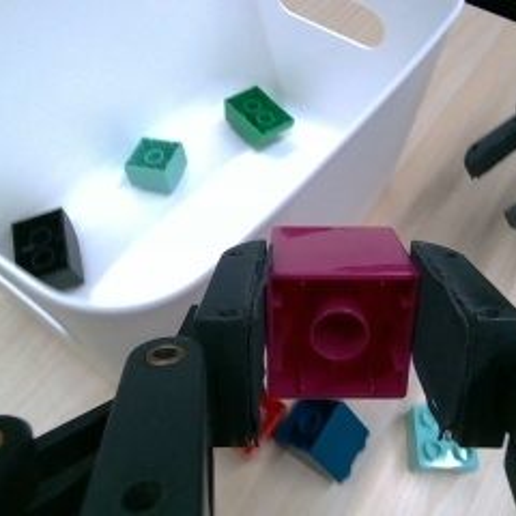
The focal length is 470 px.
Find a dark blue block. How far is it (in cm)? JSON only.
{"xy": [321, 433], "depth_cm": 22.9}
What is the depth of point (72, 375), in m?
0.265
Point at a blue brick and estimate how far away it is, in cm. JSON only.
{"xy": [435, 454], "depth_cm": 23.8}
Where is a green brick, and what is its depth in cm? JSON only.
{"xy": [259, 119], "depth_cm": 35.3}
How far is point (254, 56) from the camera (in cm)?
36.0
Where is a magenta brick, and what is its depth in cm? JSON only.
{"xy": [342, 274], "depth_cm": 9.5}
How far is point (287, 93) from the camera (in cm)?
37.7
